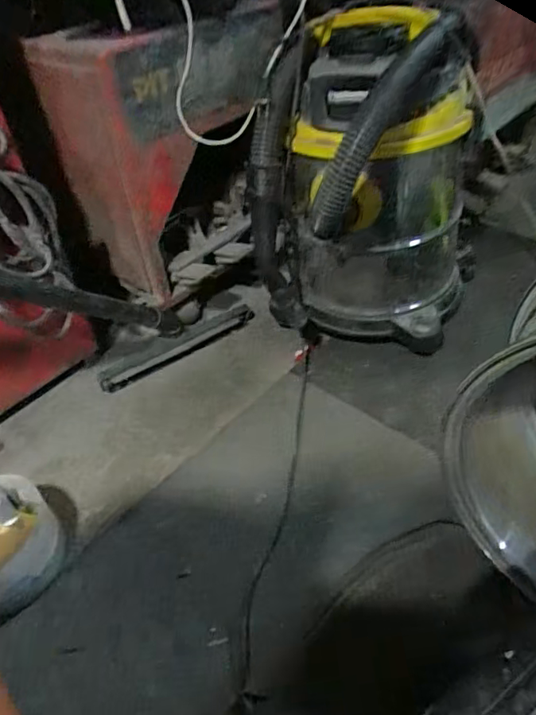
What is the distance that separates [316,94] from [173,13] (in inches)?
8.72

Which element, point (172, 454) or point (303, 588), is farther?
point (172, 454)

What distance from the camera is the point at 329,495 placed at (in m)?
0.754

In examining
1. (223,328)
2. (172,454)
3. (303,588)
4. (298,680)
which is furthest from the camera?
(223,328)

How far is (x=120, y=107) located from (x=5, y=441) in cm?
56.3

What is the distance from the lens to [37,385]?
915 mm

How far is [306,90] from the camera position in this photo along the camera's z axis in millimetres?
727

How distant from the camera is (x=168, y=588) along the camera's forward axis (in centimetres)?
67.6

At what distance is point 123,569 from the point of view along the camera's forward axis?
0.701 meters

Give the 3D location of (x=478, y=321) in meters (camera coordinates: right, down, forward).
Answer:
(0.348, -0.059, 0.911)

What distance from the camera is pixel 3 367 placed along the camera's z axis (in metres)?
0.848

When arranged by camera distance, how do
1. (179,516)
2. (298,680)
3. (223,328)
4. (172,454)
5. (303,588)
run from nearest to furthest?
(298,680)
(303,588)
(179,516)
(172,454)
(223,328)

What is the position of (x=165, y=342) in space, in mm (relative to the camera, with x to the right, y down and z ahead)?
(-181, -27, 984)

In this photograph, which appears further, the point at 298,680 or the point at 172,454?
the point at 172,454

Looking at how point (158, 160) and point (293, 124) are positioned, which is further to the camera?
point (158, 160)

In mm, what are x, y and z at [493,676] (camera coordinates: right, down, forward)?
(161, 227, 393)

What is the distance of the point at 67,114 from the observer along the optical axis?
85.8 centimetres

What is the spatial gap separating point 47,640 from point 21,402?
0.406 meters

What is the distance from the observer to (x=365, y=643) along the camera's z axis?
60.5 centimetres

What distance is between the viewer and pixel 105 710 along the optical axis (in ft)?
1.954

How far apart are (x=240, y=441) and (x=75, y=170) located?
21.33 inches

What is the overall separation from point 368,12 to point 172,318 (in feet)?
1.787

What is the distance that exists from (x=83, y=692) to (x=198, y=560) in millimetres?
183
